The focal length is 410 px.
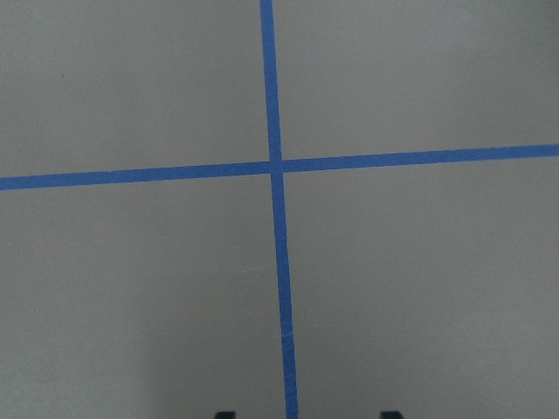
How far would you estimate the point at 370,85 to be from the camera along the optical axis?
0.33m

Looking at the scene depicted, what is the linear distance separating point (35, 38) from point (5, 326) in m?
0.23

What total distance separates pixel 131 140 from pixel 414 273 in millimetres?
256

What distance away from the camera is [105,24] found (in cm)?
32.4

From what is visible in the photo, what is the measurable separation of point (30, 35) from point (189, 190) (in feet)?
0.58

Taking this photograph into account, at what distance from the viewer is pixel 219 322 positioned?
333 mm

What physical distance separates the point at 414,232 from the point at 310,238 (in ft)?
0.28

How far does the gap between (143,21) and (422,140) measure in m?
0.25

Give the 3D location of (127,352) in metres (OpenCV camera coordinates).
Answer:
(-0.125, 0.116, 0.332)

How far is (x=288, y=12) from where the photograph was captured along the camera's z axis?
0.33m

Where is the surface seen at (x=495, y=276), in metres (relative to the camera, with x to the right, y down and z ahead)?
(0.181, 0.055, 0.339)

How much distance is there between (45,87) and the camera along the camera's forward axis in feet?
1.06

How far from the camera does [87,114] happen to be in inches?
12.82

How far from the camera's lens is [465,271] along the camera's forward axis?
13.32 inches

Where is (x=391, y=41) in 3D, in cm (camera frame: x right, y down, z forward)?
(9.2, -13.9, 33.1)

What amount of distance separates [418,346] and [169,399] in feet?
0.70

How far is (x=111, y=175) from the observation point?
32.8cm

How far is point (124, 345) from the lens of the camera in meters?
0.33
